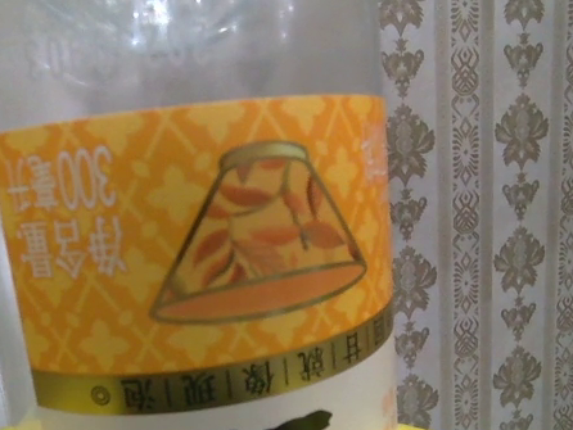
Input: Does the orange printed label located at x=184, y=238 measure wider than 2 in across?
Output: Nope.
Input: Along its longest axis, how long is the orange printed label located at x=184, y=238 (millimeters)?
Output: About 44 mm.
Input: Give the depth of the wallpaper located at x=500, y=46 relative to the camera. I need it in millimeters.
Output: About 480 mm.
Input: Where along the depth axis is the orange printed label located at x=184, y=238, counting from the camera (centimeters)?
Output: About 4.9 cm.
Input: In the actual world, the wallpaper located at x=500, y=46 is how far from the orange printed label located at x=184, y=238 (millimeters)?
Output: About 556 mm.
